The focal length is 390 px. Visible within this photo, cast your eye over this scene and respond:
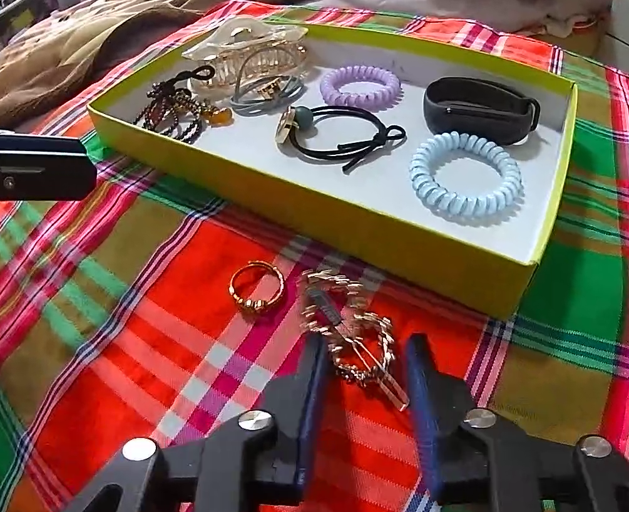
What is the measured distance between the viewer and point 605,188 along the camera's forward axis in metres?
0.157

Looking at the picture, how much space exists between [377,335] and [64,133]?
30.5 cm

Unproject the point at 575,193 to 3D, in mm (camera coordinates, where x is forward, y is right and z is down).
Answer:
(157, 128, -31)

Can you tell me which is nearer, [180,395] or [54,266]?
[180,395]

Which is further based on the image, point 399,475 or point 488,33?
point 488,33

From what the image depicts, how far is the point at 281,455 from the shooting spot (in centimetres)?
7.3

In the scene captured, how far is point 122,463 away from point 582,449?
0.095 meters

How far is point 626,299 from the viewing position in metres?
0.116

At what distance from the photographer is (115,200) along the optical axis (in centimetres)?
19.6

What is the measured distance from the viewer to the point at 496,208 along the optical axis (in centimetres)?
14.8

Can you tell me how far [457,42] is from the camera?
26.1 centimetres

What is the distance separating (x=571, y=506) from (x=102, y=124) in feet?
0.907

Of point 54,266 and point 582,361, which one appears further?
point 54,266

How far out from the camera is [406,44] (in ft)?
0.713

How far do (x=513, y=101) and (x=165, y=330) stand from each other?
0.211 metres

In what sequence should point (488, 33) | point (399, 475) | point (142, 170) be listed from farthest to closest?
point (488, 33) → point (142, 170) → point (399, 475)

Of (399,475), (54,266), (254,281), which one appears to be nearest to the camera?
(399,475)

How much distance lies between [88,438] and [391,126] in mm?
199

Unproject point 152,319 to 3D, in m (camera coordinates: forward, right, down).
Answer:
(0.146, -0.066, 0.025)

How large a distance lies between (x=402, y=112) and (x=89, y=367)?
0.205 metres

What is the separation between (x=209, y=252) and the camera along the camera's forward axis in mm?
162

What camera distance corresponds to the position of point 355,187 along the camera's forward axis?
0.568 ft

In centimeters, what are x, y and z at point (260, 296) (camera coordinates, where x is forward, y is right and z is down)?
(14.5, -2.1, 1.5)
